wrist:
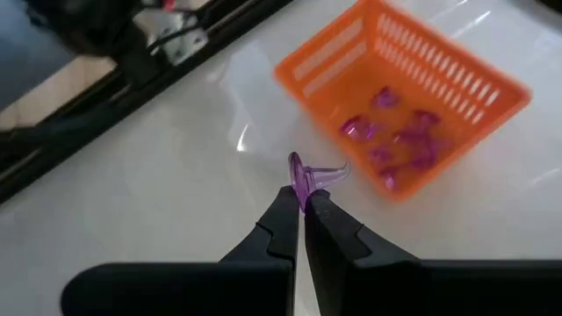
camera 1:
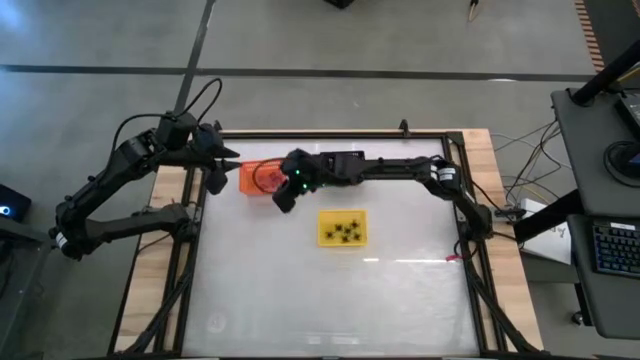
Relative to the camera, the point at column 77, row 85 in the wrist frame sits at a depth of 427 millimetres.
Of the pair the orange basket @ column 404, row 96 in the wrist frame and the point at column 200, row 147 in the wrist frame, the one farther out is the point at column 200, row 147 in the wrist frame.
